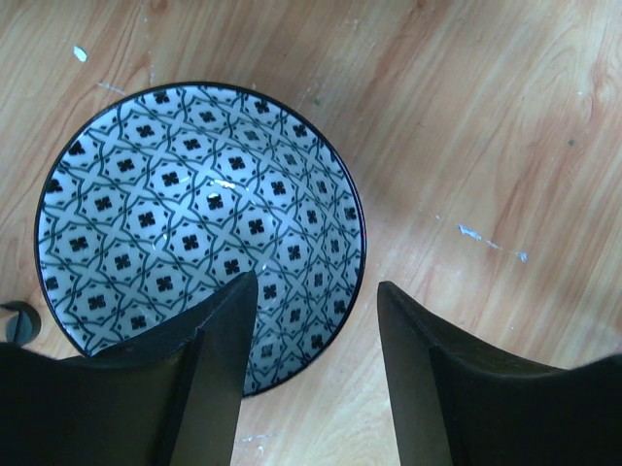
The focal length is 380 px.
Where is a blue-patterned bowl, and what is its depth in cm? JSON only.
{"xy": [192, 184], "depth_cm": 17.6}
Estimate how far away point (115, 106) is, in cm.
12.6
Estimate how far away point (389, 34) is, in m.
0.189
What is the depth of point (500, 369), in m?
0.063
